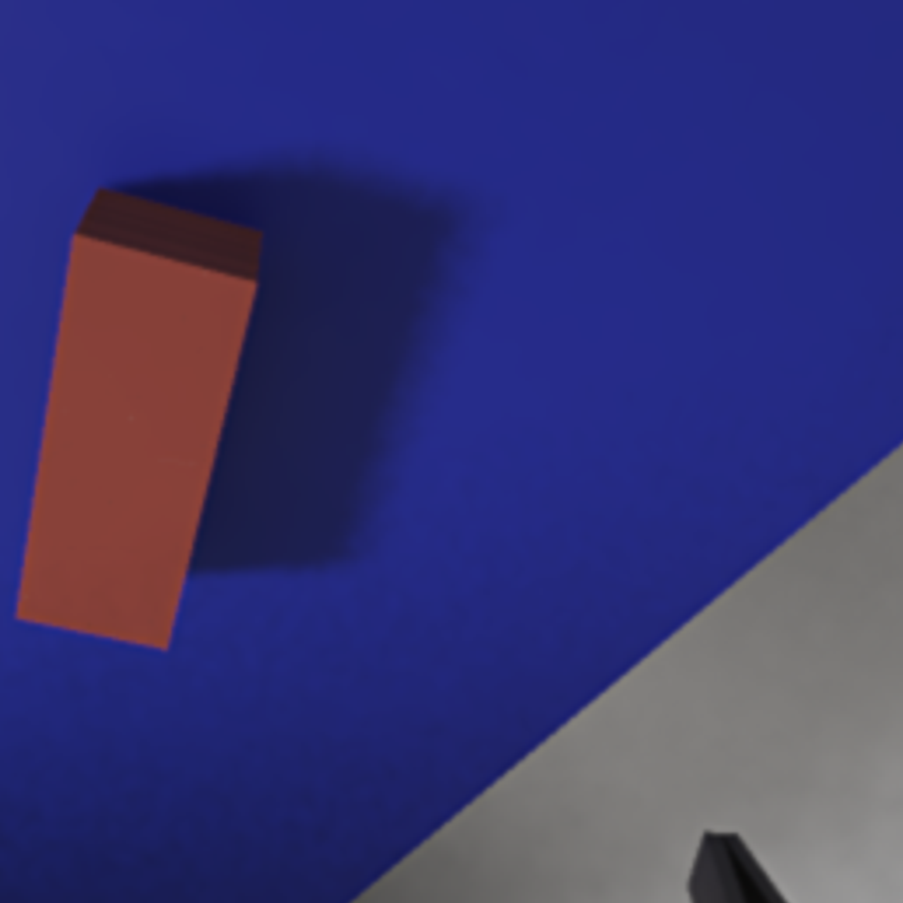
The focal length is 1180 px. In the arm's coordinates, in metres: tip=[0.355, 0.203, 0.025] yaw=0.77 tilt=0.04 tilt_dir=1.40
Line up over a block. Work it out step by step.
Block: at (134, 414)
Going straight down, the gripper lands at: (314, 403)
Offset right in the image ≈ -0.026 m
Offset up in the image ≈ 0.008 m
Image right, in the arm's axes = (cos(yaw), sin(yaw)) = (cos(0.77), sin(0.77)) = (0.718, 0.696)
Image up, in the arm's axes = (-sin(yaw), cos(yaw)) = (-0.696, 0.718)
Move = offset right × image right + offset up × image up = -0.026 × (0.718, 0.696) + 0.008 × (-0.696, 0.718) = (-0.024, -0.012) m
New position = tip + move = (0.355, 0.203) + (-0.024, -0.012) = (0.331, 0.191) m
Distance to move = √((-0.024)² + (-0.012)²) = 0.027 m
Lined up before the move (within 0.02 m)? 0.027 ≥ 0.02, so no
